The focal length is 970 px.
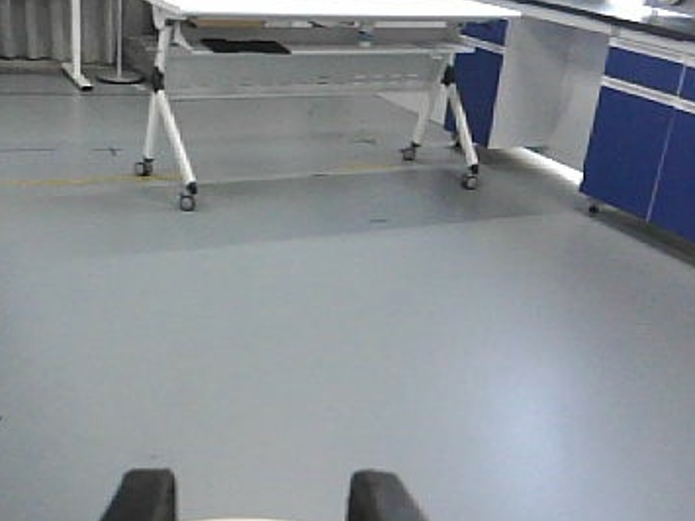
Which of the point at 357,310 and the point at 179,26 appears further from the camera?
the point at 179,26

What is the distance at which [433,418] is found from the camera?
2278 mm

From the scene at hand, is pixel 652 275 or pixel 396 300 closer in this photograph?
pixel 396 300

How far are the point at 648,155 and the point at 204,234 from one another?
1625 mm

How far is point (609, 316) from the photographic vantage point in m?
2.974

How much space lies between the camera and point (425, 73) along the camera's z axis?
423.0 cm

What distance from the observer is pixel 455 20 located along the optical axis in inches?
159.94

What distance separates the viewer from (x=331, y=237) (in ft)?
11.191

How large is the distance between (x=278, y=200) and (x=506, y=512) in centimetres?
204.0

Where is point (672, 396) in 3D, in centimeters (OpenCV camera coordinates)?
(81.4, 34.7, 251.7)

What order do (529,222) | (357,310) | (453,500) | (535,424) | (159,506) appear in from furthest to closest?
1. (529,222)
2. (357,310)
3. (535,424)
4. (453,500)
5. (159,506)

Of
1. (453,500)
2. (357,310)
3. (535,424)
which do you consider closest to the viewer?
(453,500)

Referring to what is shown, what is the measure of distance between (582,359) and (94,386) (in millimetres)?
1307

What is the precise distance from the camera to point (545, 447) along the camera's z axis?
7.249 feet

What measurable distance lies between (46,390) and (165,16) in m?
1.745

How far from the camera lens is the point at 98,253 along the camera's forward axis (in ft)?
10.054

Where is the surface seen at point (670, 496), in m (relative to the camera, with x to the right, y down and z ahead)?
(0.670, 0.496, 2.076)

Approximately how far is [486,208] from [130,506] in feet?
12.609

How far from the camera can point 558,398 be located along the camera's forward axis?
2.441 metres

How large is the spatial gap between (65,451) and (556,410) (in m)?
1.173

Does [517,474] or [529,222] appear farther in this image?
[529,222]

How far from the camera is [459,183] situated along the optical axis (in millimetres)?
4232

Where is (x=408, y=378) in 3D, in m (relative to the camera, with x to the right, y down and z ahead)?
(0.152, 0.302, 2.456)
